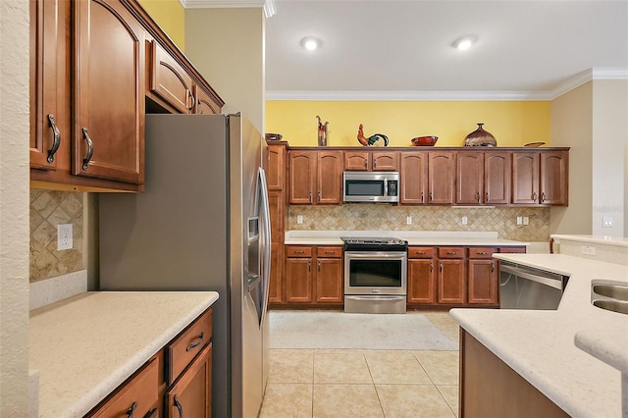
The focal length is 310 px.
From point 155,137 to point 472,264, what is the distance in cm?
385

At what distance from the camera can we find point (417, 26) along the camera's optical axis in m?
2.85

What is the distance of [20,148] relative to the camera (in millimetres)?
414

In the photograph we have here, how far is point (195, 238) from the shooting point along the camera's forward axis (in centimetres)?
150

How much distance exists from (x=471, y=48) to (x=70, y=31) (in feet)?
11.5

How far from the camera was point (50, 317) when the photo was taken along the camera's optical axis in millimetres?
1140

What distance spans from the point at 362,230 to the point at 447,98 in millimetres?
2285

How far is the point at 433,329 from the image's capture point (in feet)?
11.1

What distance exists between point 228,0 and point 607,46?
12.8 feet

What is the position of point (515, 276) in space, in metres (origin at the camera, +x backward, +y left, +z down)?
(-2.54, -1.67, 0.56)

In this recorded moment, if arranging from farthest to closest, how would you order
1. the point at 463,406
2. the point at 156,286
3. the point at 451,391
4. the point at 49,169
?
1. the point at 451,391
2. the point at 156,286
3. the point at 463,406
4. the point at 49,169

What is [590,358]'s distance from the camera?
793 millimetres

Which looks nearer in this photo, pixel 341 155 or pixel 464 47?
pixel 464 47

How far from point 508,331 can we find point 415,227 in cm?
358

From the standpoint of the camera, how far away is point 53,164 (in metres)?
0.92

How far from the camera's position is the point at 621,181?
376cm

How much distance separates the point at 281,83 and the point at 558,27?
3.06 m

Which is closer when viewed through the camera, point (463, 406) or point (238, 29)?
point (463, 406)

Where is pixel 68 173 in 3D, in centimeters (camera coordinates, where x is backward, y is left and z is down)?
(-98, 79, -12)

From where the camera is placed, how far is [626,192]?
3762 mm

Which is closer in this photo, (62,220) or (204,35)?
(62,220)

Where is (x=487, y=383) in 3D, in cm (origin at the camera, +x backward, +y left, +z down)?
(-104, -59, 60)

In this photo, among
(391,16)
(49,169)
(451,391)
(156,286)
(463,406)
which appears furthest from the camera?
(391,16)
